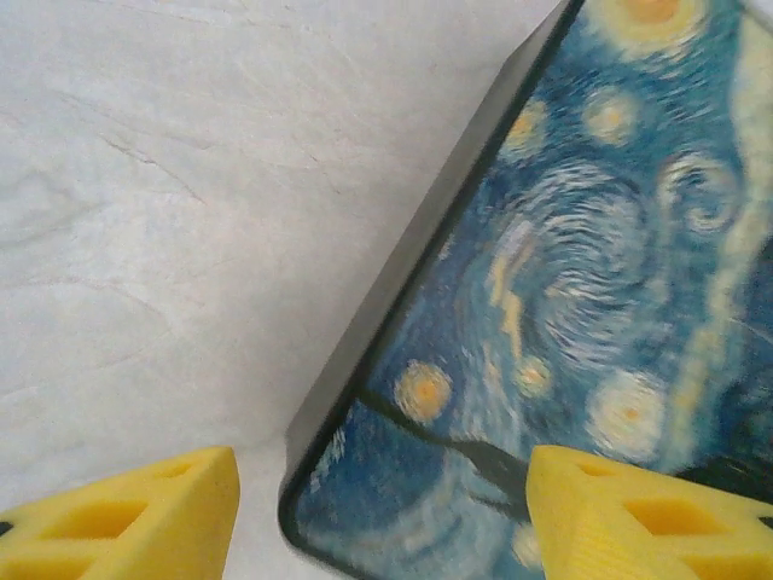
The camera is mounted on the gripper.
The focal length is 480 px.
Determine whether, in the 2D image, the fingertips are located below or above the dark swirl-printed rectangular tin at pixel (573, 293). In the 2D image, the fingertips are below the dark swirl-printed rectangular tin at pixel (573, 293).
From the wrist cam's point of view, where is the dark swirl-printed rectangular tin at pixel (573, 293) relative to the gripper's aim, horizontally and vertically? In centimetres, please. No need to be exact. Correction is 6 cm to the right and 0 cm up.
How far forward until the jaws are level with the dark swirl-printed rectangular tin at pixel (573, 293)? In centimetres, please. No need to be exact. Estimated 7 cm.
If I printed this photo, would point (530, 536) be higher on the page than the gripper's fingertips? No.
